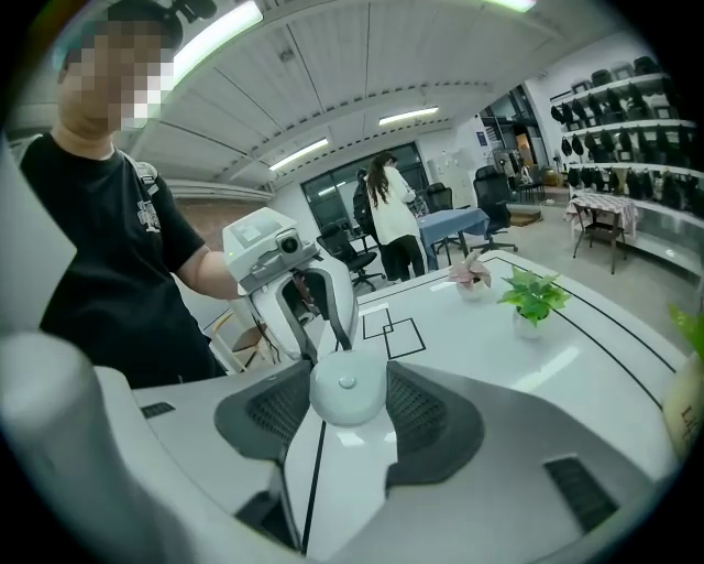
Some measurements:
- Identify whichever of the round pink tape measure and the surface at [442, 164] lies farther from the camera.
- Can't see any round pink tape measure
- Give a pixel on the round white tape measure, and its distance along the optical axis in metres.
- [349, 388], 0.10m
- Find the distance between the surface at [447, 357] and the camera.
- 0.23m
